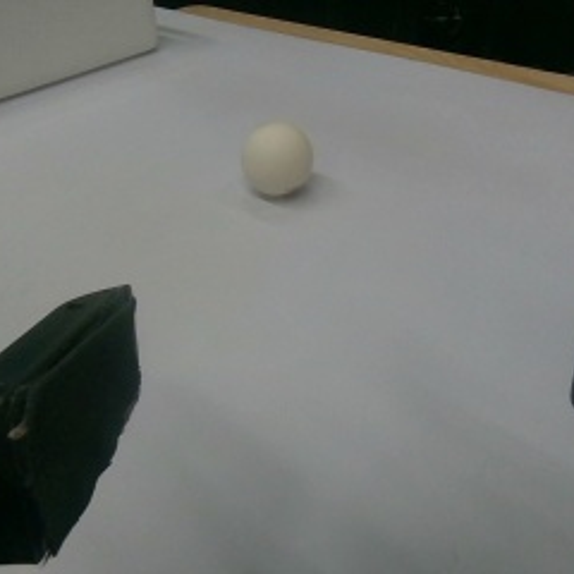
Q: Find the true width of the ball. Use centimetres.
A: Around 3.7 cm.
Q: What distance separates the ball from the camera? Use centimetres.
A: Around 27.1 cm.
